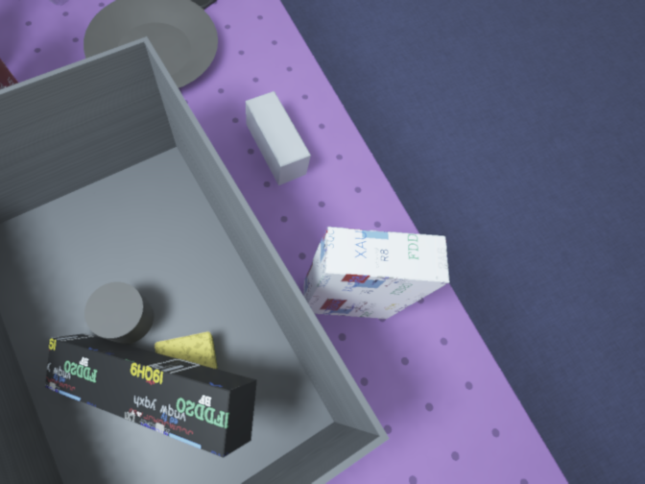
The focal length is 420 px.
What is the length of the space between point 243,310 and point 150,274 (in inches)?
4.44

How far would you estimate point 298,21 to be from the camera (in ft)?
4.799

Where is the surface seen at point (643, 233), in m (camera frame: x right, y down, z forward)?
(0.960, -0.024, 1.360)

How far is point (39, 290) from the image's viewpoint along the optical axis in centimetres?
42.6

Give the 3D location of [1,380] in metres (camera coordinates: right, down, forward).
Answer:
(-0.293, 0.127, 0.354)

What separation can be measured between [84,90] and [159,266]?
194mm

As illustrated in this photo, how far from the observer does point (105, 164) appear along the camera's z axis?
46.3 centimetres

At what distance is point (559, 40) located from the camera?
160.6cm

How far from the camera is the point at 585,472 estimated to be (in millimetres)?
1084

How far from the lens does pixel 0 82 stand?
413 millimetres

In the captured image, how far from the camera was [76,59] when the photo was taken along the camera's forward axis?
21.19 inches

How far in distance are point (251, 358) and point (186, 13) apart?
0.482 m

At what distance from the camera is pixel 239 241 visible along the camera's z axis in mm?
420

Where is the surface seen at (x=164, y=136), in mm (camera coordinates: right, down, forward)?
(-190, -126, 483)

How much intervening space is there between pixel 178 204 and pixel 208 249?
2.72 inches

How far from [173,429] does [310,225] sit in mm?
276

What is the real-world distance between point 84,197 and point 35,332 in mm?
161

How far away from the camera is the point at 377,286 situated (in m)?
0.351
